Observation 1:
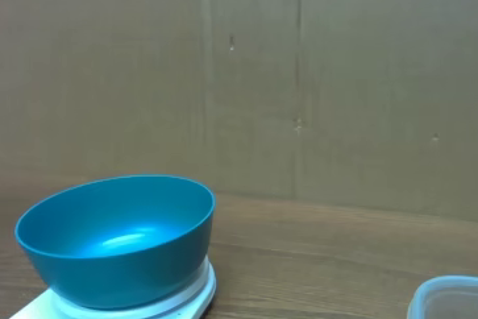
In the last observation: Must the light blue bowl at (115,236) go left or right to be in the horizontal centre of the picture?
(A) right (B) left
(A)
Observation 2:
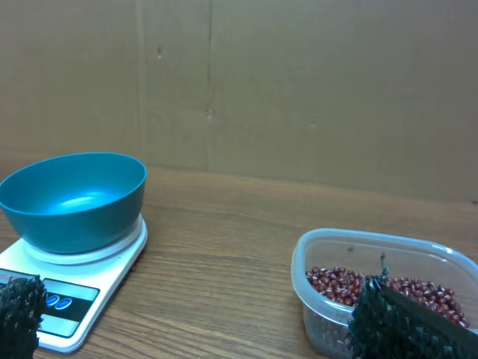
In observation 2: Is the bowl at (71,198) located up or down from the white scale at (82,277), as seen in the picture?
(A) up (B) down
(A)
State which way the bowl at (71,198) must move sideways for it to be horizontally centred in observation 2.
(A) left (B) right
(B)
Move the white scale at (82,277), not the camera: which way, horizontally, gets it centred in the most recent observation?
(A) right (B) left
(A)
